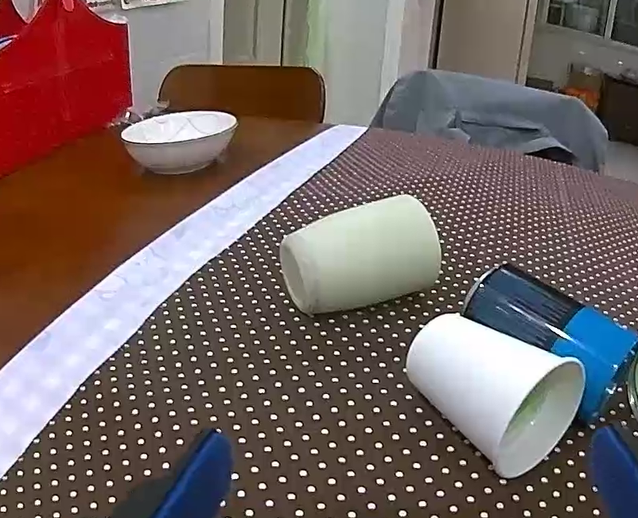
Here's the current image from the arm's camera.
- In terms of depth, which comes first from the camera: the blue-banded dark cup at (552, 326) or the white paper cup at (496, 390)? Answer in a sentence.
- Comparing the blue-banded dark cup at (552, 326) with the white paper cup at (496, 390), the nearer to the camera is the white paper cup.
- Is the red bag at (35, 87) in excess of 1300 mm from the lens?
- no
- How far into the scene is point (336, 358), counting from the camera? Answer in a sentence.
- The estimated depth of point (336, 358) from the camera is 324 mm.
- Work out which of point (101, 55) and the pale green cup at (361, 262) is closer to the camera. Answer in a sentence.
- Of point (101, 55) and the pale green cup at (361, 262), the one in front from the camera's view is the pale green cup at (361, 262).
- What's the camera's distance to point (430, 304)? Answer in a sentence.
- The camera sees point (430, 304) at a depth of 377 mm.
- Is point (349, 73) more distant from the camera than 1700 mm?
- yes
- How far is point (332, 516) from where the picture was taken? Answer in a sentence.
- From the lens, point (332, 516) is about 217 mm away.
